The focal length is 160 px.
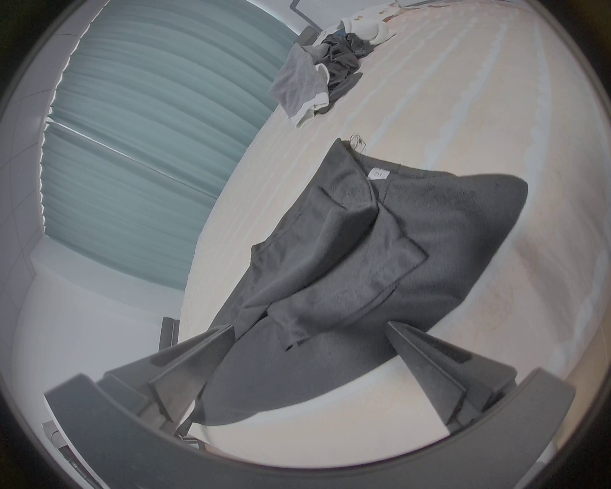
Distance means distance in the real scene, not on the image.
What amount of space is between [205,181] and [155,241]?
3.170ft

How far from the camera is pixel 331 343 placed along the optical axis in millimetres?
116

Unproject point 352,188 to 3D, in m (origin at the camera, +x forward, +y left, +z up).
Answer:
(0.159, -0.048, 0.057)

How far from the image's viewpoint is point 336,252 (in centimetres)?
13.2

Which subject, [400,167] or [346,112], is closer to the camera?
[400,167]

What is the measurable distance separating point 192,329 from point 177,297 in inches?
81.27

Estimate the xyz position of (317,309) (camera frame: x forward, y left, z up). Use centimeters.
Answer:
(13.3, -1.0, -5.4)

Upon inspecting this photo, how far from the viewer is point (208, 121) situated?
3.255ft

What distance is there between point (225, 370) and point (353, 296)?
25.9cm

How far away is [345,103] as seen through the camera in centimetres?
24.0

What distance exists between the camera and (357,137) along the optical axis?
183 mm

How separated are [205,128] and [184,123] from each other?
17.7cm

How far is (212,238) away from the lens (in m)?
0.73

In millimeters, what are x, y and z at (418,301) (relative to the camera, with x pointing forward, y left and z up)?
(85, -69, -34)

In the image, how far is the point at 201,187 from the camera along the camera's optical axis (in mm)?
1346

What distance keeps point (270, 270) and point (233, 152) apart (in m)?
1.45

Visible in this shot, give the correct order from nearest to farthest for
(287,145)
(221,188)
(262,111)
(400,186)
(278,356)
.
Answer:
(400,186)
(278,356)
(287,145)
(262,111)
(221,188)

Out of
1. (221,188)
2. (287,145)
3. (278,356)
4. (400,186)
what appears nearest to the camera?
(400,186)

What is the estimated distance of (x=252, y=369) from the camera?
17.0 centimetres

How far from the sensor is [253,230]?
0.33m

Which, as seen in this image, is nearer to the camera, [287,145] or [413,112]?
[413,112]

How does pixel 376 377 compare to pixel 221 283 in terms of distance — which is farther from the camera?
pixel 221 283

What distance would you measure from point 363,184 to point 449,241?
9.1cm
